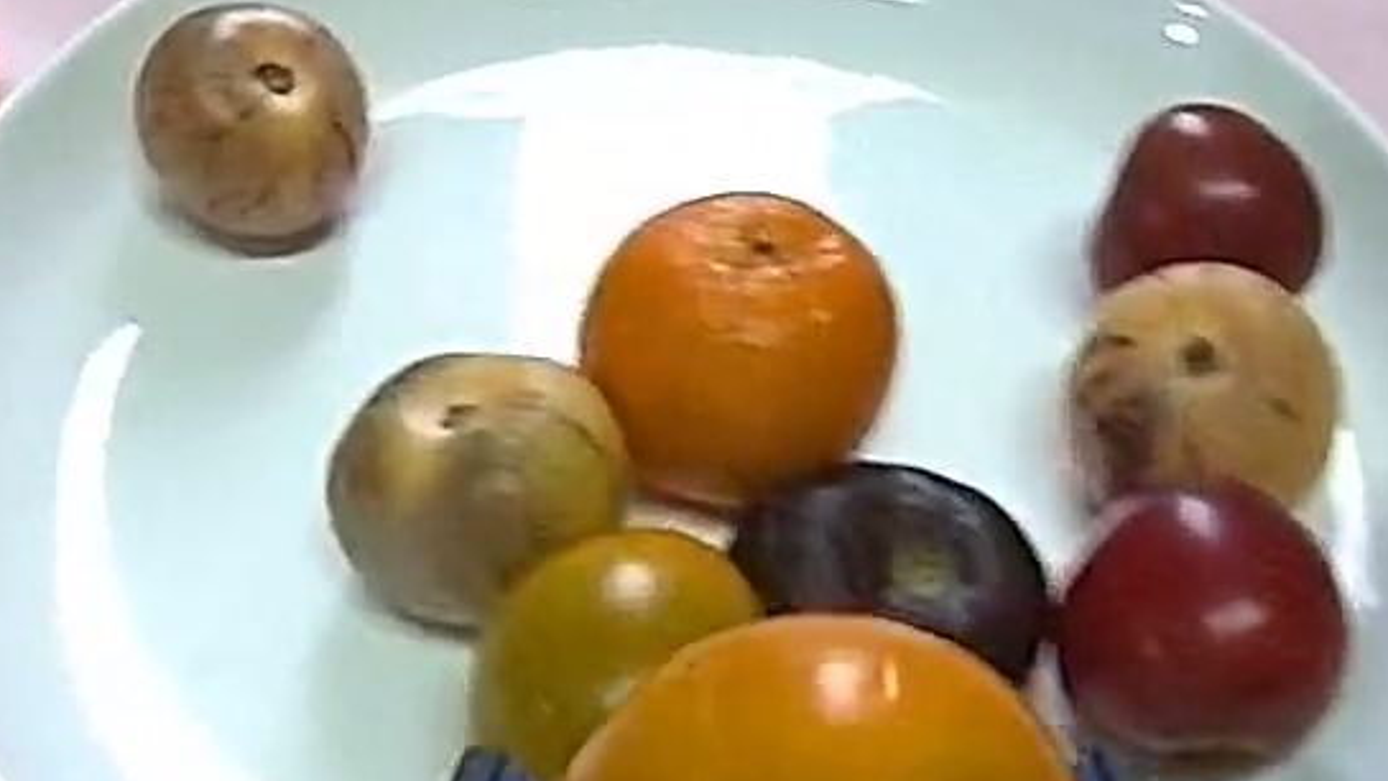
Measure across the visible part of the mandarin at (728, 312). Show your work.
Actual span ≈ 4.2 cm
Edge pixels: (678, 205), (804, 476)
Apparent span = √((804 - 678)² + (476 - 205)²) = 299 px
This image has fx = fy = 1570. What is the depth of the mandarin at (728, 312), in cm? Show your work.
Distance = focal length · actual span / apparent span = 1570 · 4.2 / 299 = 22.1 cm
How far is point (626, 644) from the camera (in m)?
0.175
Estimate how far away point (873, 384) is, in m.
0.222
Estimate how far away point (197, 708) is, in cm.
20.0
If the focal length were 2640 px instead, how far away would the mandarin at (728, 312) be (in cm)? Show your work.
Distance = focal length · actual span / apparent span = 2640 · 4.2 / 299 = 37.1 cm
